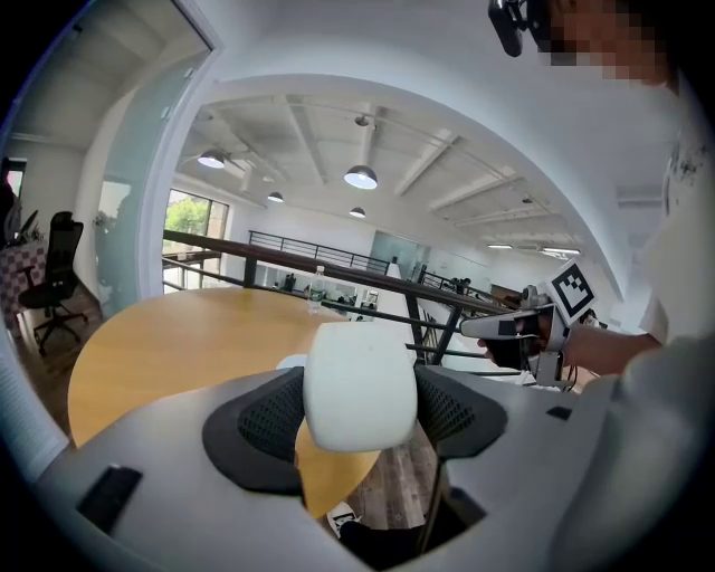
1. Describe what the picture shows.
A gripper with black fingers holds a rounded white object near a wooden table beside a railing, with a person's arm holding another device on the right and a bright room with hanging lamps beyond.
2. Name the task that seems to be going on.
Gripping and holding a white object
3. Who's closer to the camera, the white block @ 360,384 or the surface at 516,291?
white block @ 360,384
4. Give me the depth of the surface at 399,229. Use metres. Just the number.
5.42
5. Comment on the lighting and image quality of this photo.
The scene is brightly lit, but the fisheye lens bends straight lines and darkens the corners.
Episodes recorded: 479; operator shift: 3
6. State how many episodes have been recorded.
479 episodes
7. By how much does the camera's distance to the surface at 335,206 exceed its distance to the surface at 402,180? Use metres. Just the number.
0.90
